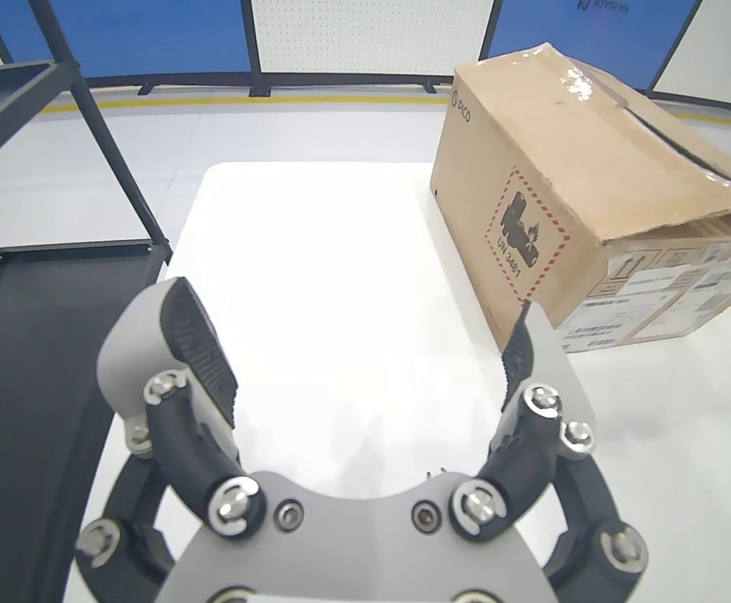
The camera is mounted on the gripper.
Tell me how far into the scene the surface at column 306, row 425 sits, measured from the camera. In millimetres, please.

Close to 280 mm.

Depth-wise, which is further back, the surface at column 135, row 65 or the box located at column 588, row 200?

The farther one is the surface at column 135, row 65.

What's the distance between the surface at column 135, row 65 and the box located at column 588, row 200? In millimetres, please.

roughly 2629 mm

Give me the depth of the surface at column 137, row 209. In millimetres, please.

The camera is 581 mm from the surface at column 137, row 209.

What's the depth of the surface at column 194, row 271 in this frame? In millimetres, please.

Close to 370 mm.

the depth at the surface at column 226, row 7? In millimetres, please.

That's 1668 mm.

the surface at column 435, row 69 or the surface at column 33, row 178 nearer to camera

Going with the surface at column 33, row 178.

